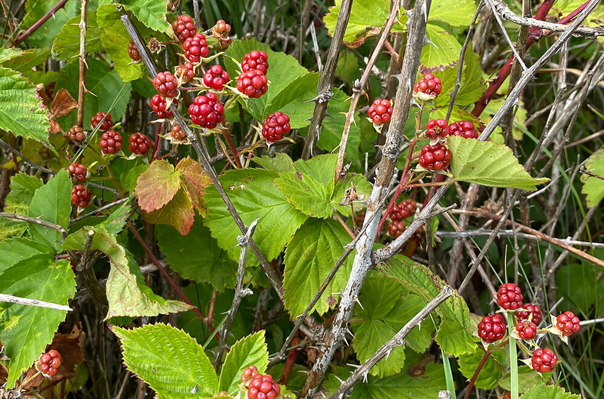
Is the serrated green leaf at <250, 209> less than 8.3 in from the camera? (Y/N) N
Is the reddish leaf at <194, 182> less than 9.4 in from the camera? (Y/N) N
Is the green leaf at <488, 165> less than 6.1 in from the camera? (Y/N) N
